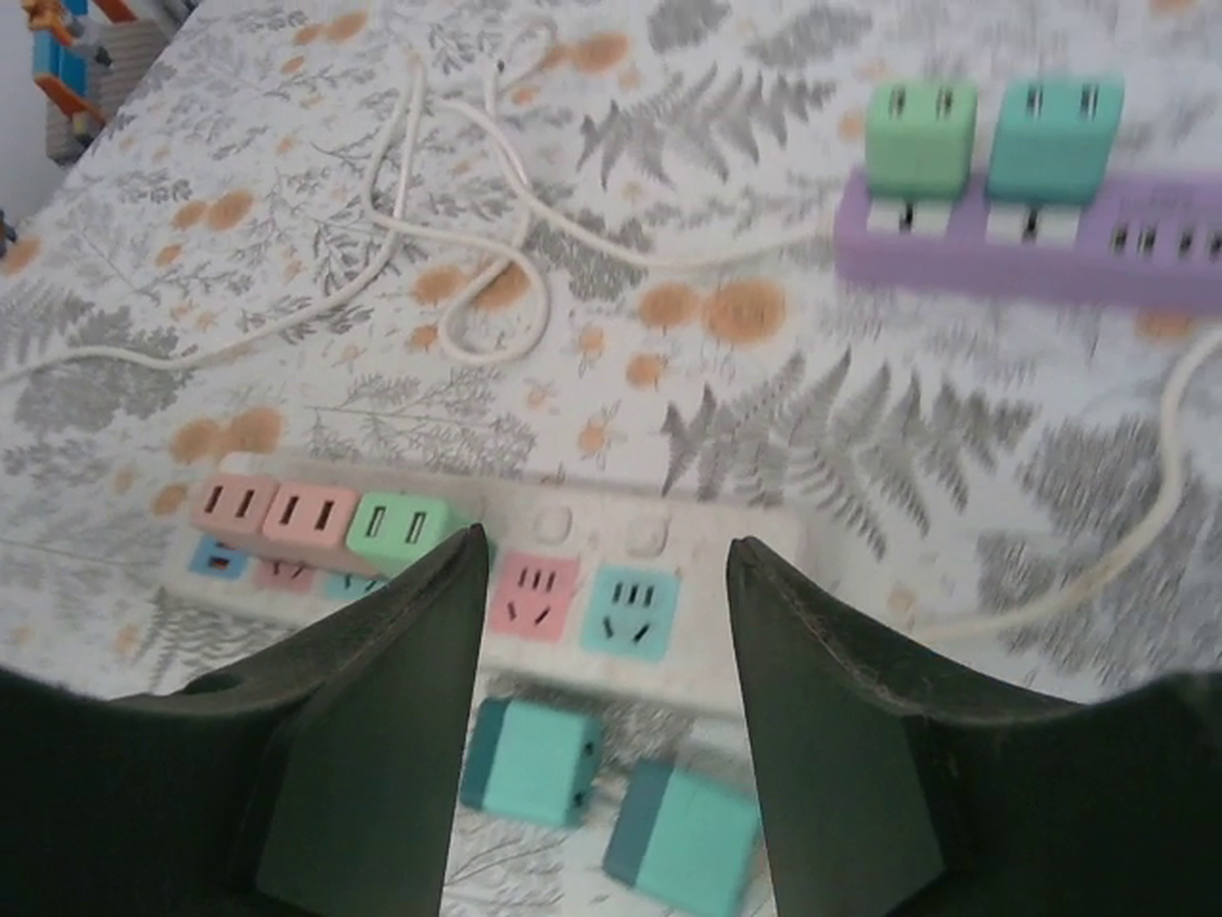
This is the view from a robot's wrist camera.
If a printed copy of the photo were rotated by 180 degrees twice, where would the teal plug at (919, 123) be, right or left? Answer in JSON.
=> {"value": "right"}
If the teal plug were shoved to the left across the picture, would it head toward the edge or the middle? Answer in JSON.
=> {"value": "the middle"}
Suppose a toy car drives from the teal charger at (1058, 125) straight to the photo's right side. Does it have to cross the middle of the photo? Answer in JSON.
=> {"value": "no"}
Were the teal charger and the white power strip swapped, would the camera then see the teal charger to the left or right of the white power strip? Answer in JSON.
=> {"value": "left"}
